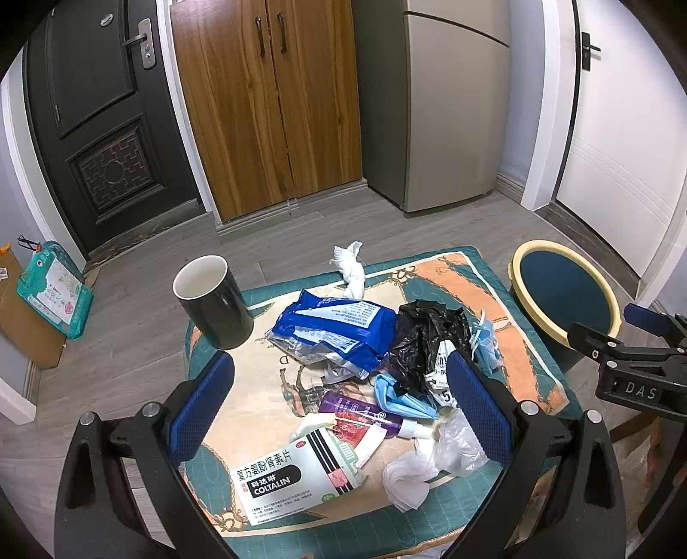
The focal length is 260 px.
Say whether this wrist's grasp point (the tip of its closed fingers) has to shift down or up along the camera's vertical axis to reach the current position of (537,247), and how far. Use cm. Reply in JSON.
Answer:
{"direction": "up", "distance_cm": 10.3}

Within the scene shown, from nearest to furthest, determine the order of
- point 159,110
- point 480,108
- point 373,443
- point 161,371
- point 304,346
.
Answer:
point 373,443
point 304,346
point 161,371
point 480,108
point 159,110

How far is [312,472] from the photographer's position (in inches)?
7.84

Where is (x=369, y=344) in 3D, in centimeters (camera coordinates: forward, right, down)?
(27.9, 3.2, 6.7)

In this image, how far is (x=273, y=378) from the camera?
0.32 meters

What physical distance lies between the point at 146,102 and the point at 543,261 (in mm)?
1618

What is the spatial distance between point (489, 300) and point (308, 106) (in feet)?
2.64

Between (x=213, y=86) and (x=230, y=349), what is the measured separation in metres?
0.76

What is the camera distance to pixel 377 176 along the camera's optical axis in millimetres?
1028

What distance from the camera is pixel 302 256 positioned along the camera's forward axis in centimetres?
85.5

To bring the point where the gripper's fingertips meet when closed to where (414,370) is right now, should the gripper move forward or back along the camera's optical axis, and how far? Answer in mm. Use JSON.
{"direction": "forward", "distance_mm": 112}

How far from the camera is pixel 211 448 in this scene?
246 millimetres

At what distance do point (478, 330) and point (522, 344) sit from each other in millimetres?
134

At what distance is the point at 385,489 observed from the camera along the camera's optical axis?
0.20m

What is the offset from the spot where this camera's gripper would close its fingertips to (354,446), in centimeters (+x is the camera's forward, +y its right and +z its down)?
(9.5, 1.4, 12.8)

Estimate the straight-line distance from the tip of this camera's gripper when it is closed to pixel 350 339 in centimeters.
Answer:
16.5

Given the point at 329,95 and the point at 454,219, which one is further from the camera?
the point at 454,219

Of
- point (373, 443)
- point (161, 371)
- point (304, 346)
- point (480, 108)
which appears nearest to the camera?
point (373, 443)

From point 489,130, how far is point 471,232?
45.9 centimetres

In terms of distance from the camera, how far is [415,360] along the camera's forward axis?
9.75 inches

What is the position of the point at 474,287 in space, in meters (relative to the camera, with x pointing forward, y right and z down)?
(0.393, 0.219, 0.010)

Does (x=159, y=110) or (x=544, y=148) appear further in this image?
(x=159, y=110)

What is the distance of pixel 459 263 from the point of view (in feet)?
1.42

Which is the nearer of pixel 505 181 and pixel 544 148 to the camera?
pixel 544 148

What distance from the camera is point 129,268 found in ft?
3.03

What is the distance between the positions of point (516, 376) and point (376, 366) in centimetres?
19.6

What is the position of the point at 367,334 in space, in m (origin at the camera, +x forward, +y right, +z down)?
(0.283, 0.030, 0.057)
